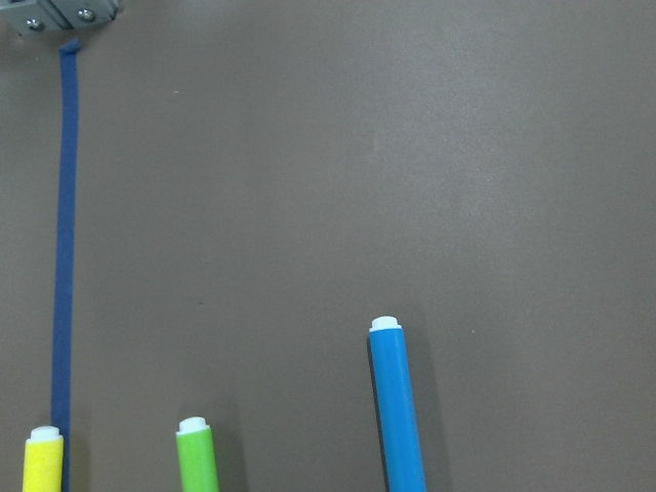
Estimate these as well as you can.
[request] The surface at x=64, y=148 farther than the surface at x=550, y=448 by? In inches, please. Number only.
[reply] 2.7
[request] need distance the surface at x=283, y=363 to the surface at x=233, y=69
In inches, please. Number only.
[reply] 6.8
[request] In this photo, does the surface at x=133, y=332 lie less than 21 in from the point the shot was taken from?
[reply] yes
